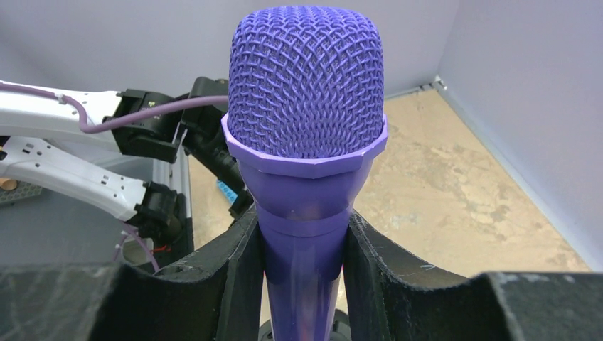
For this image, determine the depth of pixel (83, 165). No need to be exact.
48 centimetres
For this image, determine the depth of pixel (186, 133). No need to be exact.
40 centimetres
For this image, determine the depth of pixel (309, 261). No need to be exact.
11 centimetres
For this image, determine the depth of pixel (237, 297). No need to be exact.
8 centimetres
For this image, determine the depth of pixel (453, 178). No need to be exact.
69 centimetres
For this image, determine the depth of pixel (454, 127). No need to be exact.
78 centimetres
